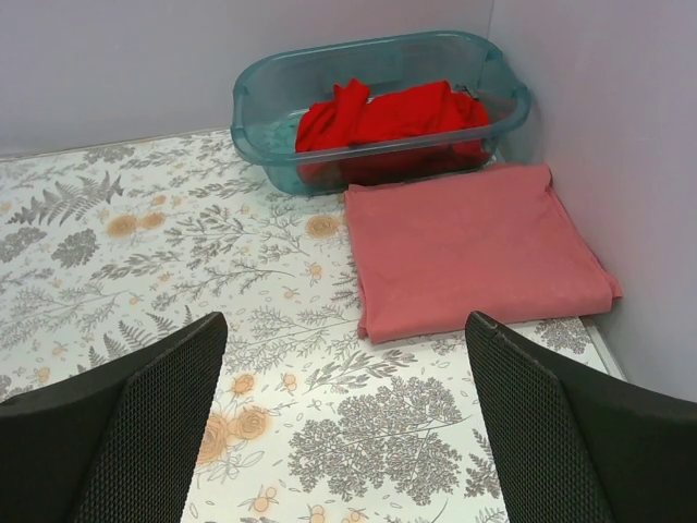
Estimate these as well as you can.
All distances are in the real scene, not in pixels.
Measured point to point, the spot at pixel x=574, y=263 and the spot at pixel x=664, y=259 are 82 mm apart.
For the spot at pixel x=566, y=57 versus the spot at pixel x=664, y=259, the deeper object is the spot at pixel x=566, y=57.
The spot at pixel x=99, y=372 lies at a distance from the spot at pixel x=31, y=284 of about 526 mm.
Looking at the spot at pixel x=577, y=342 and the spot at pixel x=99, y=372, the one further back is the spot at pixel x=577, y=342.
